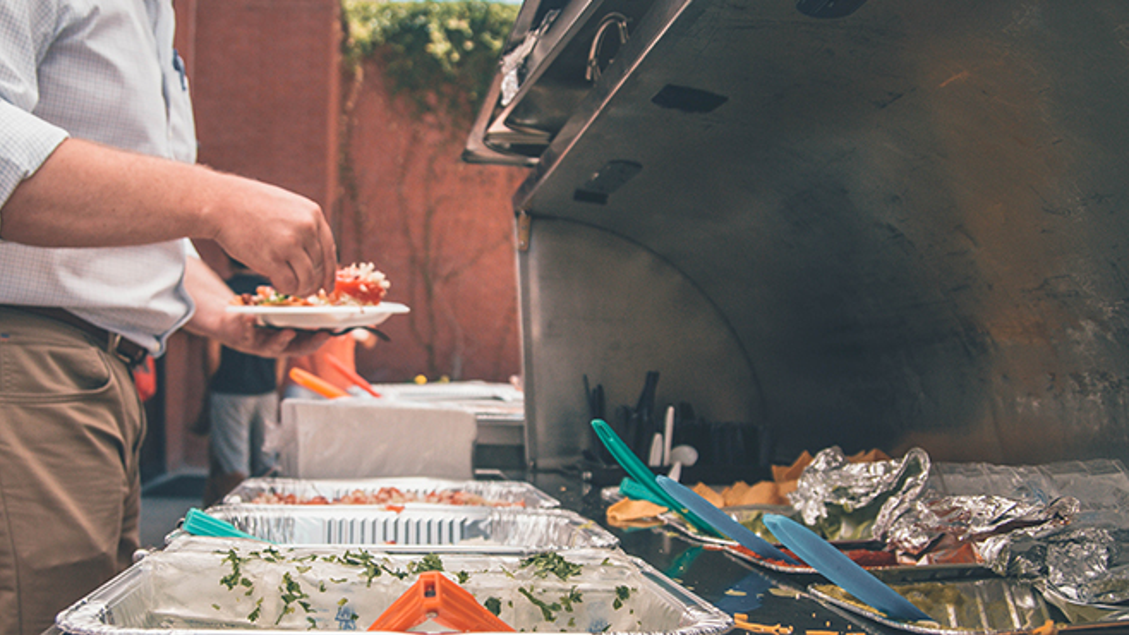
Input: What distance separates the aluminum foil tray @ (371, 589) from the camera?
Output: Roughly 71.4 cm
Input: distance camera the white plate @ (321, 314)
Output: Roughly 116.5 cm
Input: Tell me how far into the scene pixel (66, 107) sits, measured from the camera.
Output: Roughly 86.9 cm
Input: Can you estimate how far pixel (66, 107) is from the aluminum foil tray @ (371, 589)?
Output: Roughly 55.1 cm
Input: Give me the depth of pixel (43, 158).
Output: Roughly 72.9 cm
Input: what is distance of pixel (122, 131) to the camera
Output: Roughly 90.8 cm
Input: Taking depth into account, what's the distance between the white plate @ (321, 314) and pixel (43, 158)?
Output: Roughly 47.5 cm
